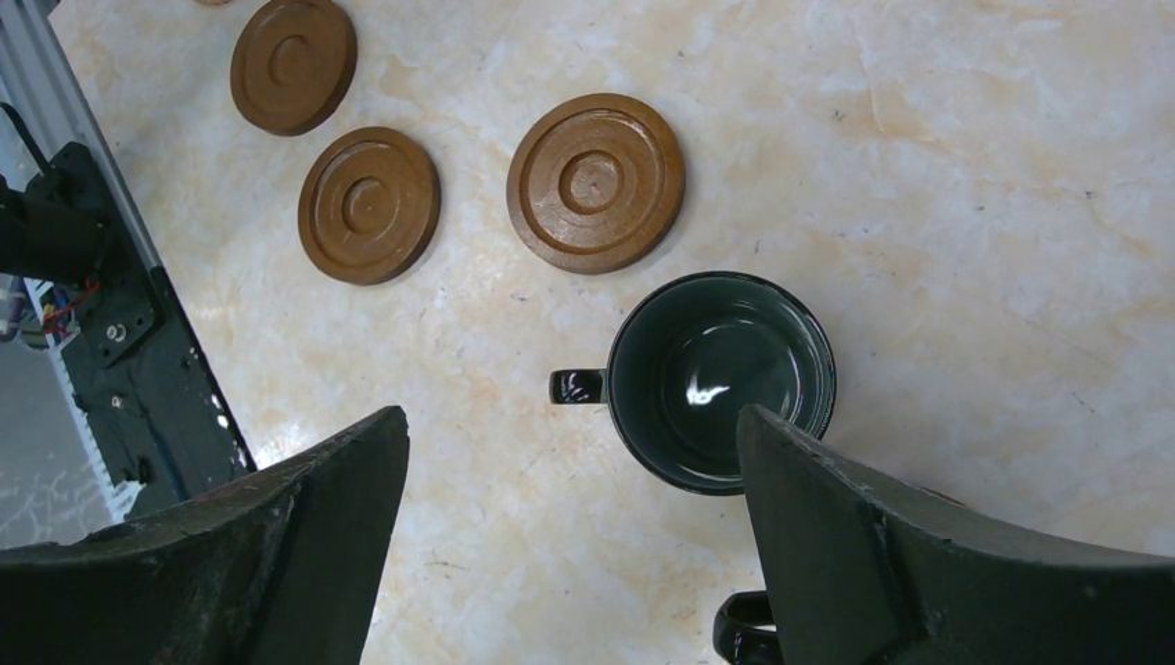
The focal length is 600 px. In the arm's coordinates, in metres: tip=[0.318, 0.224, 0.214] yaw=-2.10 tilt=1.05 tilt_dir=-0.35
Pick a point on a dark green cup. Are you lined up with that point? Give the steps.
Dark green cup: pixel (721, 381)
Spot straight below the gripper: (665, 425)
Offset right in the image: about 0.026 m
Offset up in the image: about 0.023 m
Image right, in the arm's axes = (cos(yaw), sin(yaw)) = (cos(-2.10), sin(-2.10)) = (-0.505, -0.863)
Image up, in the arm's axes = (-sin(yaw), cos(yaw)) = (0.863, -0.505)
Move = offset right * image right + offset up * image up = 0.026 * (-0.505, -0.863) + 0.023 * (0.863, -0.505) = (0.007, -0.034) m
Goal = tip + move = (0.318, 0.224) + (0.007, -0.034) = (0.325, 0.190) m
Distance to move = sqrt(0.007^2 + (-0.034)^2) = 0.035 m
Lined up (within 0.02 m)? 0.035 >= 0.02, so no
